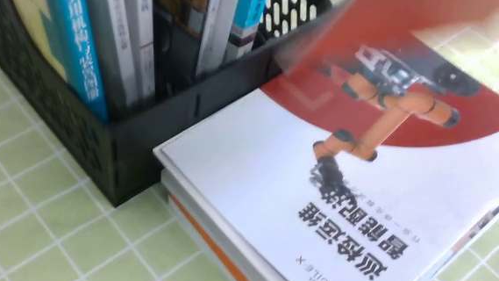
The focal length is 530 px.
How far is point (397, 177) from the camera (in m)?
0.448
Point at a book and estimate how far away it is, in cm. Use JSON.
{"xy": [347, 174], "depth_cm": 44.7}
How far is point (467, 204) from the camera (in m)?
0.436
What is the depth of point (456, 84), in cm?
51.0
